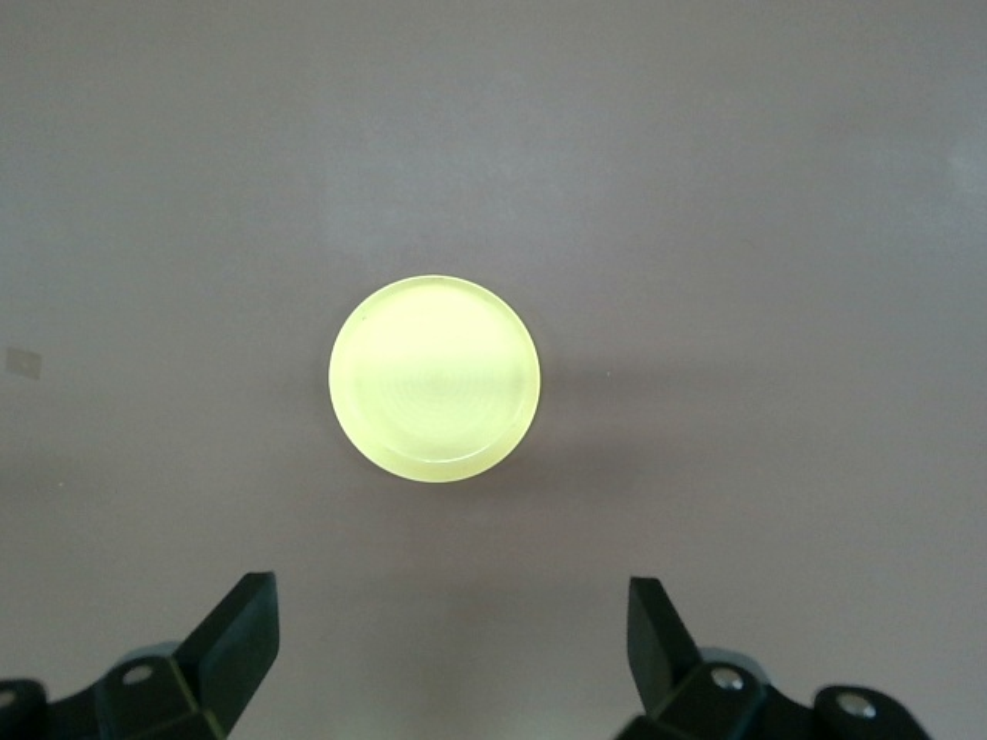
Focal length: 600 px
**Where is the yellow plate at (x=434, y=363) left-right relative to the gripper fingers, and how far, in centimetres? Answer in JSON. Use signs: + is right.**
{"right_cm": -4.2}

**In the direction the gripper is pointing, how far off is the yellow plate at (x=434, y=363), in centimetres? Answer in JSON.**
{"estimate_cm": 38.0}

